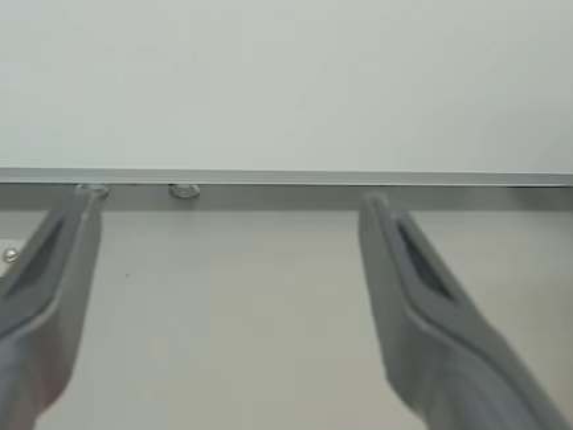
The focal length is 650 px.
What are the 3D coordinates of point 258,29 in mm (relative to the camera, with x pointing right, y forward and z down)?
(-25, 604, -178)

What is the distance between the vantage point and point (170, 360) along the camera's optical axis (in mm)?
617

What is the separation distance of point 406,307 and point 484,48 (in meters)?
0.65

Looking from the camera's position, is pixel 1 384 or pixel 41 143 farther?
pixel 41 143

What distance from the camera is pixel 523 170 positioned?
2.673 feet

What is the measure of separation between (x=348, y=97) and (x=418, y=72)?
0.08m

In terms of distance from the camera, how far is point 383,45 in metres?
0.65

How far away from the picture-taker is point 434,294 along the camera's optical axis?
0.289 feet

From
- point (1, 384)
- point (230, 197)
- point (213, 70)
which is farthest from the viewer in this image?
point (230, 197)

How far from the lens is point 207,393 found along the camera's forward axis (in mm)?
600

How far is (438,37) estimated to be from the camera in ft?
2.16

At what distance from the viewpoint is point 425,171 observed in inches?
30.81

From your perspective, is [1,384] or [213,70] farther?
[213,70]

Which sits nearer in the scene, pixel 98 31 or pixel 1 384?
pixel 1 384

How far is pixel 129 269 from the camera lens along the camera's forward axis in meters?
0.69

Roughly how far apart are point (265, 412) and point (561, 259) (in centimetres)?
44.9

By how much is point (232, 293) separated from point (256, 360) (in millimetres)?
86

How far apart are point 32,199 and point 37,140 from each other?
0.12 metres

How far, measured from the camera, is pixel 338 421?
23.86 inches

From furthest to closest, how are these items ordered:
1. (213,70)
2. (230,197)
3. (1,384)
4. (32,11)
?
(230,197)
(213,70)
(32,11)
(1,384)

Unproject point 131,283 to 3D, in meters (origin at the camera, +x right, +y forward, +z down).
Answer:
(-0.163, 0.675, 0.072)

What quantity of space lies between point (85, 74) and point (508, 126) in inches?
18.72

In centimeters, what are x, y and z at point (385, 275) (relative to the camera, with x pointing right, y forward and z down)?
(1.4, 9.6, 0.9)
